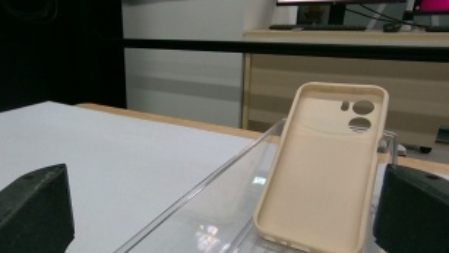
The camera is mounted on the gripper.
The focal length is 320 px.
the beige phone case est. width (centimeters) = 7.8
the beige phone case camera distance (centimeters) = 26.0
